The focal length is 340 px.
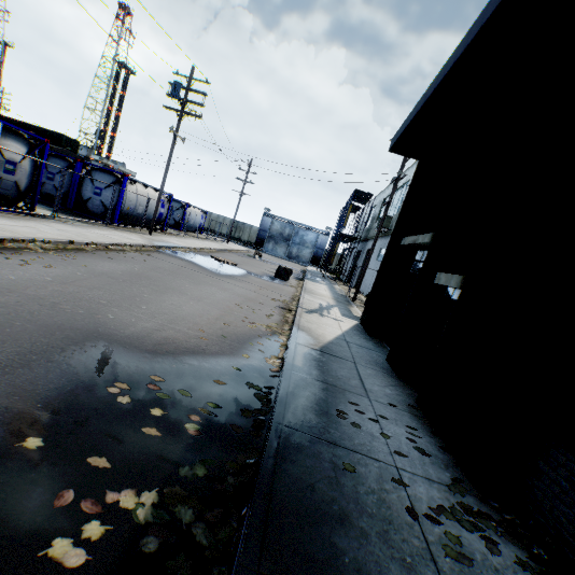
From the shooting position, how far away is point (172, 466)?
2.96 meters

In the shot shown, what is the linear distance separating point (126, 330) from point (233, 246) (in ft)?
115

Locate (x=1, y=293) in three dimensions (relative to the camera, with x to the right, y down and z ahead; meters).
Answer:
(-4.68, 0.10, 5.35)

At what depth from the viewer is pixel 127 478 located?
8.73 ft

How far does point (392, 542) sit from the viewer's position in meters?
2.74

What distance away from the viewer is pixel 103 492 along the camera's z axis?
246 cm

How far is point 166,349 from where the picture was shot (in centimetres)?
539

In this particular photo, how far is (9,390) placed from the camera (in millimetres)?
3177

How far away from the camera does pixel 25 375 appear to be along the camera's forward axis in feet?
11.5

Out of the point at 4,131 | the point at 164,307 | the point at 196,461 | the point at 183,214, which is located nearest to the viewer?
the point at 196,461

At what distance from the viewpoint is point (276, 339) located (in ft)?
26.4

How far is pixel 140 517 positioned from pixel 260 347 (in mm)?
4763

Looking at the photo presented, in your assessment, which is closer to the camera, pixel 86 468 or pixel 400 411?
pixel 86 468

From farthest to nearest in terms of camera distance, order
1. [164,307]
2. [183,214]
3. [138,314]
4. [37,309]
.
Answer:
[183,214] → [164,307] → [138,314] → [37,309]

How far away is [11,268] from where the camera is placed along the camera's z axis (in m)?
6.71

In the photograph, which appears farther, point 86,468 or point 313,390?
point 313,390

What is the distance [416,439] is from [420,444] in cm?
9

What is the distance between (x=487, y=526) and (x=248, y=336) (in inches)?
203

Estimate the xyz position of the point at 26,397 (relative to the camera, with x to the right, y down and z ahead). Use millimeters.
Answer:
(-2525, 1069, 3159)

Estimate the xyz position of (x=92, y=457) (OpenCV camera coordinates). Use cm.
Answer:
(-162, 141, 273)

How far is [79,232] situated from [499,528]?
1462 cm

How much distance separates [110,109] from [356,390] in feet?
260

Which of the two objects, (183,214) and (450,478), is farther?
(183,214)
